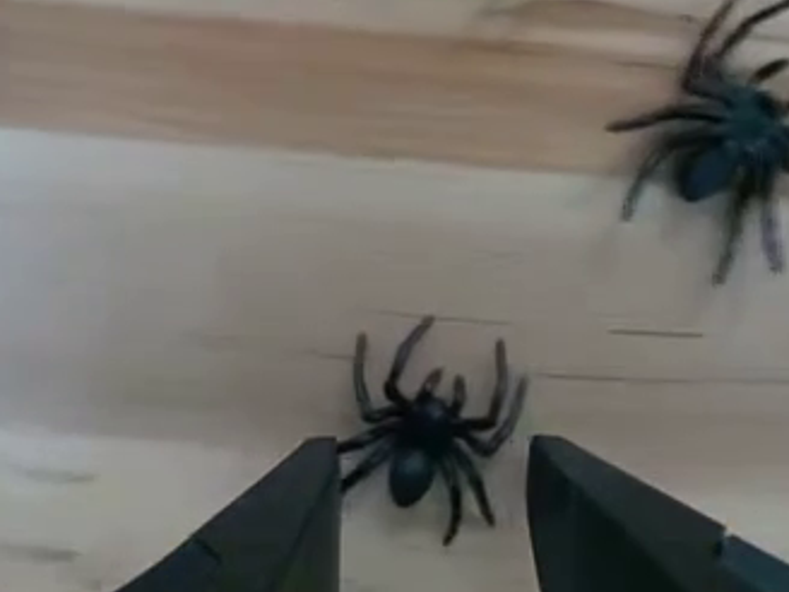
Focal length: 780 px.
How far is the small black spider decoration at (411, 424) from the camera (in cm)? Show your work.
Real span ~ 2.1 cm
Edge pixels: (361, 412), (499, 445)
Span in the image = sqrt((499 - 361)**2 + (445 - 412)**2) = 142 px
Depth = focal length * real span / span in the image = 780 * 2.1 / 142 = 11.5 cm
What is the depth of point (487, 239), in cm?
10.7
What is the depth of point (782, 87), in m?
0.100
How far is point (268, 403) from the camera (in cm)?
11.4
